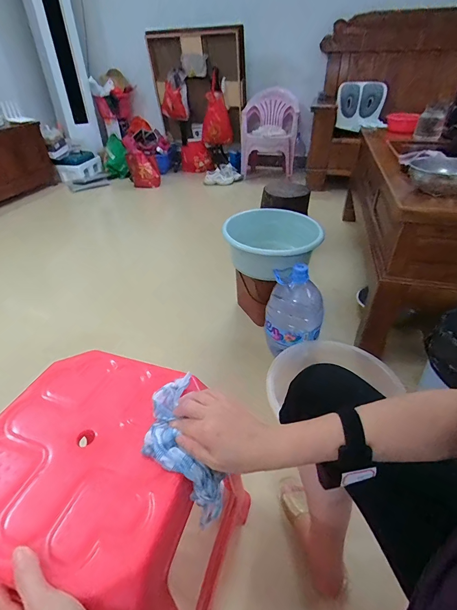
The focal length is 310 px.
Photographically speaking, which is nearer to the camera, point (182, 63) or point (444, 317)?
point (444, 317)

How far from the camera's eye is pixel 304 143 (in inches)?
99.45

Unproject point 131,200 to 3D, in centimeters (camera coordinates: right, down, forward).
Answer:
(-78.8, -84.6, 254.2)

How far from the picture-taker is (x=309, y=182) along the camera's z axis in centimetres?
269.1

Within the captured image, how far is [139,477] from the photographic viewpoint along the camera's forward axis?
1.198 feet

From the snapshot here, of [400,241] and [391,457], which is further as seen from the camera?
[400,241]

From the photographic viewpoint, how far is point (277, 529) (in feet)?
2.318

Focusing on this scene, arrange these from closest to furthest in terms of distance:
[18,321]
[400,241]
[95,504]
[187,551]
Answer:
[95,504] < [187,551] < [400,241] < [18,321]

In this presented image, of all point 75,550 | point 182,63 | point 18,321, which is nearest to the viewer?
point 75,550

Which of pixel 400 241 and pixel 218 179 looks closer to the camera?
pixel 400 241

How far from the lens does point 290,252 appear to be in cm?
100.0

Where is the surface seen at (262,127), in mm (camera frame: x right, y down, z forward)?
(252, -1301, 2300)

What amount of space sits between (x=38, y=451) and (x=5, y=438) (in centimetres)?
5.3

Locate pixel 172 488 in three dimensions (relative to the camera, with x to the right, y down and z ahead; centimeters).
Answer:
(-6.2, 20.6, 35.2)

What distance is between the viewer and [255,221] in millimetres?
1242

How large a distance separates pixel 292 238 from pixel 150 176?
1.613 meters

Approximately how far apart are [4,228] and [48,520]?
248.1cm

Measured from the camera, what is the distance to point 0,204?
2.190 m

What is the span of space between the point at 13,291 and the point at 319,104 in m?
2.649

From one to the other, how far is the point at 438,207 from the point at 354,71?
5.704 feet

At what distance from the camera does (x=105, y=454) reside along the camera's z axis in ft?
1.278

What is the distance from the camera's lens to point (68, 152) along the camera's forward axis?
95.05 inches

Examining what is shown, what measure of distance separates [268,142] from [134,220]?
48.92 inches
